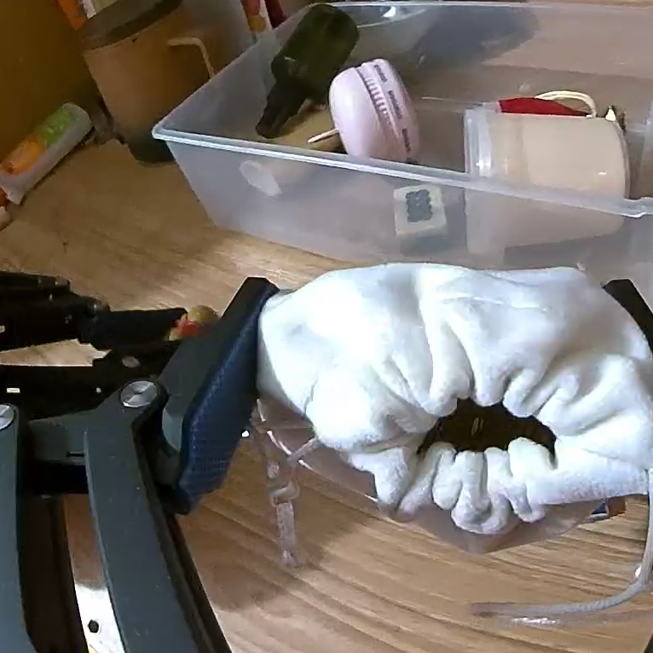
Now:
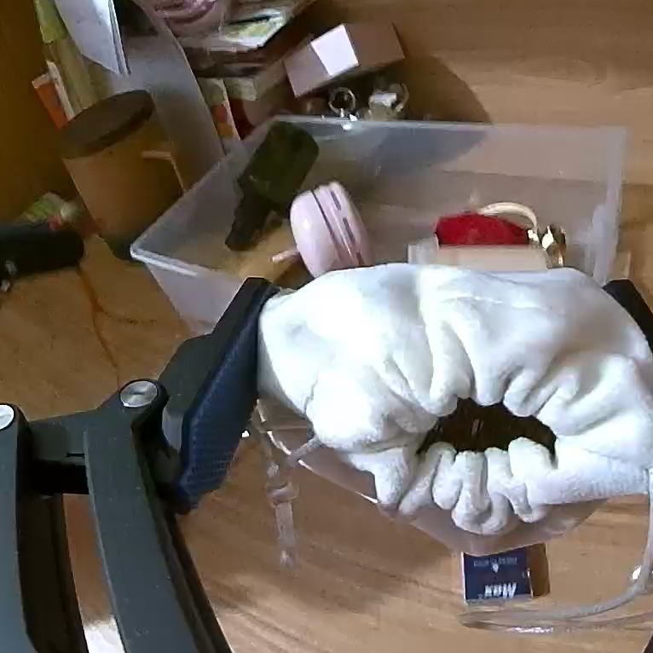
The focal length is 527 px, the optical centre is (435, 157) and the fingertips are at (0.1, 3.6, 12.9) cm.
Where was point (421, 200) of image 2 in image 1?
[468, 90]
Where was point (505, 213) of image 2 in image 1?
[561, 99]
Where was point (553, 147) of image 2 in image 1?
[613, 30]
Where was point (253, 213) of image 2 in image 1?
[287, 99]
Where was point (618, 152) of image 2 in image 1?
out of view
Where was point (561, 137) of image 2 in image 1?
[622, 19]
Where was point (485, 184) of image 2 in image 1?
[537, 75]
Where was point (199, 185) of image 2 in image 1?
[228, 68]
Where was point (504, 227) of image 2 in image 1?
[561, 109]
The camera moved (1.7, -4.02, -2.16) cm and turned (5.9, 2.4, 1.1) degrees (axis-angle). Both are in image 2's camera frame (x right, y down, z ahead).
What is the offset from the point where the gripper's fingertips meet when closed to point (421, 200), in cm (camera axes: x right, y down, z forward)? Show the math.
Match in image 1: (468, 90)
Lens distortion: small
Without the rotation = (468, 90) rotated by (-5.9, -2.4, -1.1) degrees = (445, 144)
Shift in y = 144 − 200 = -56 px
Pixels from centre = 144 − 157 = -13 px
Depth = (focal length × move down − pixels from centre × move ahead) / shift = (527 × (-4.02) − (-13) × (-2.16)) / (-56) = (-2118.54 − 28.08) / (-56) = -2146.62 / (-56) = 38.3 cm
Right of the camera = (x − centre x) × depth / focal length = (421 − 435) × 38.3 / 527 = -1.0 cm
Down from the camera = (y − centre y) × depth / focal length = (200 − 157) × 38.3 / 527 = 3.1 cm
From the fingertips = (right, down, depth) − fingertips = (-1.0, 3.1, 38.3) − (0.1, 3.6, 12.9) = (-1.1, -0.5, 25.4) cm
Between the fingers? no
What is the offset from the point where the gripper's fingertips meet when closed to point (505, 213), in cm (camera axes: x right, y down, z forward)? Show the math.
Match in image 1: (561, 99)
Lens distortion: small
Without the rotation = (561, 99) rotated by (-5.9, -2.4, -1.1) degrees = (537, 152)
Shift in y = 152 − 213 = -61 px
Pixels from centre = 152 − 157 = -5 px
Depth = (focal length × move down − pixels from centre × move ahead) / shift = (527 × (-4.02) − (-5) × (-2.16)) / (-61) = (-2118.54 − 10.8) / (-61) = -2129.34 / (-61) = 34.9 cm
Right of the camera = (x − centre x) × depth / focal length = (505 − 435) × 34.9 / 527 = 4.6 cm
Down from the camera = (y − centre y) × depth / focal length = (213 − 157) × 34.9 / 527 = 3.7 cm
From the fingertips = (right, down, depth) − fingertips = (4.6, 3.7, 34.9) − (0.1, 3.6, 12.9) = (4.5, 0.1, 22.0) cm
Between the fingers? no
